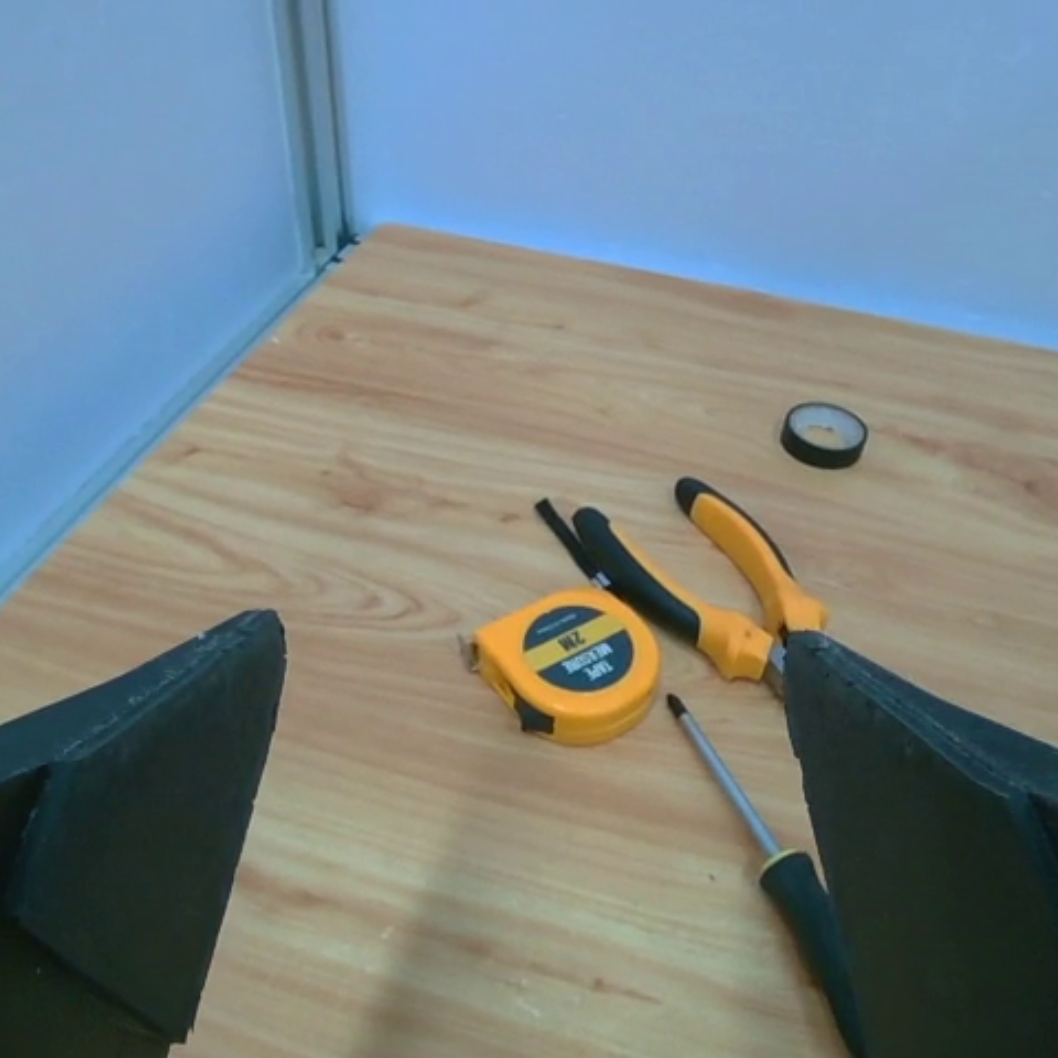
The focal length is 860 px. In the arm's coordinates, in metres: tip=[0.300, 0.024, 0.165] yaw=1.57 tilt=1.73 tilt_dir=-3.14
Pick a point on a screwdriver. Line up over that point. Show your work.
Screwdriver: pixel (790, 880)
Where the gripper would land: (498, 994)
Gap right in the picture: about 0.087 m
Gap up in the picture: about 0.030 m
Picture right, in the arm's axes = (cos(yaw), sin(yaw)) = (cos(1.57), sin(1.57)) = (0.001, 1.000)
Picture up, in the arm's axes = (-sin(yaw), cos(yaw)) = (-1.000, 0.001)
Move = gap right * picture right + gap up * picture up = 0.087 * (0.001, 1.000) + 0.030 * (-1.000, 0.001) = (-0.030, 0.087) m
New position = tip + move = (0.300, 0.024) + (-0.030, 0.087) = (0.270, 0.111) m
Length of the move = sqrt((-0.030)^2 + 0.087^2) = 0.092 m
Lined up already (within 0.02 m)? 0.092 >= 0.02, so no
